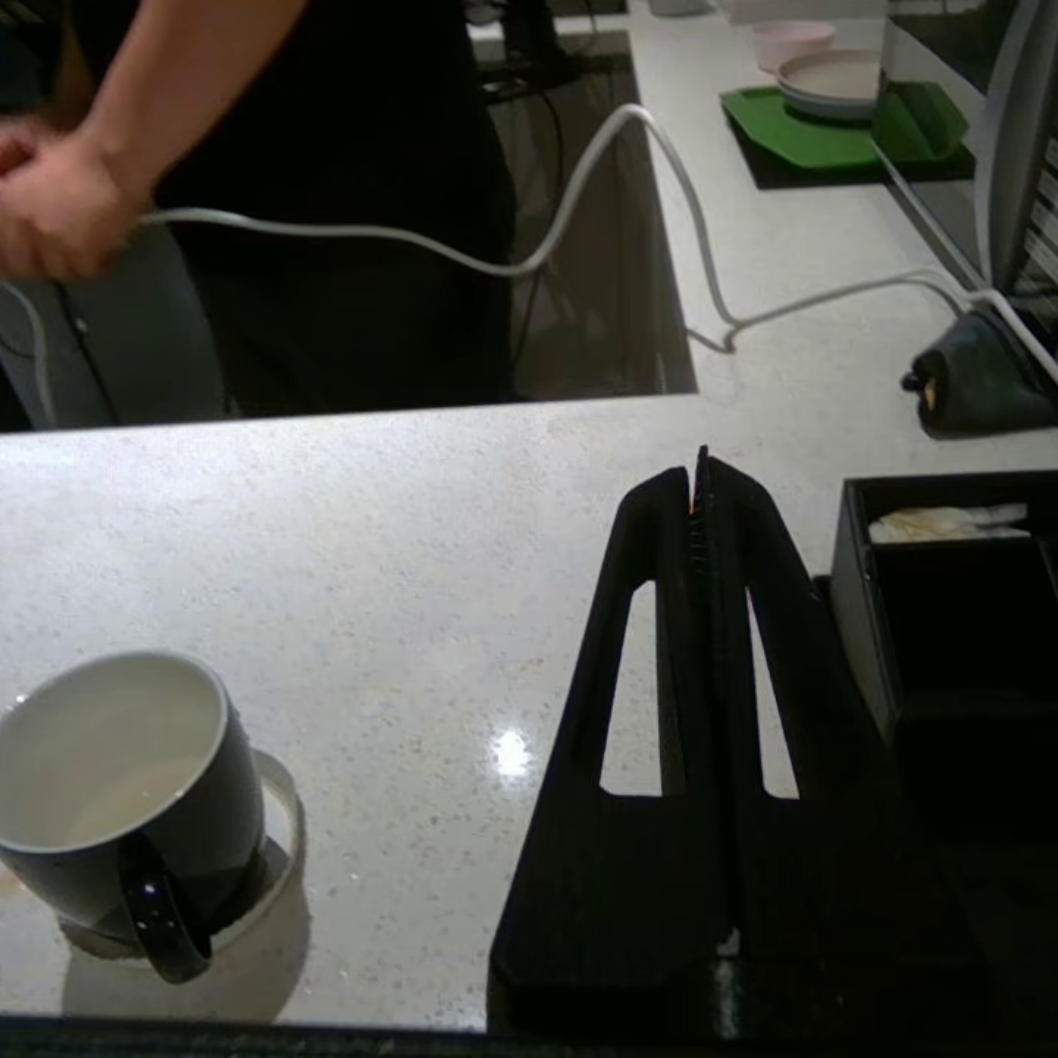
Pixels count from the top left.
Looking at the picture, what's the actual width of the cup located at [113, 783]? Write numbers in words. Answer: one hundred nine millimetres
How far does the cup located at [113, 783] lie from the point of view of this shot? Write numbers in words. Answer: three hundred eighty-one millimetres
